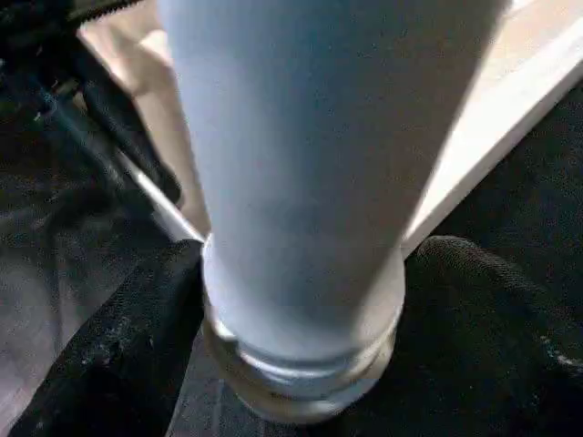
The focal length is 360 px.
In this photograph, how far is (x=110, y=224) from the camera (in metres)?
0.157

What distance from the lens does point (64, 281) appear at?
0.140m

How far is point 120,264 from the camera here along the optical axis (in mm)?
145

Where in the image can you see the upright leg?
[311,163]

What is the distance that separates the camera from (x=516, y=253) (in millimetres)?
164

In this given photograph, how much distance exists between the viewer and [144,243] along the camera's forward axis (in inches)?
5.99

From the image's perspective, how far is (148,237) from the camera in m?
0.155

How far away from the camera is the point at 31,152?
0.584ft
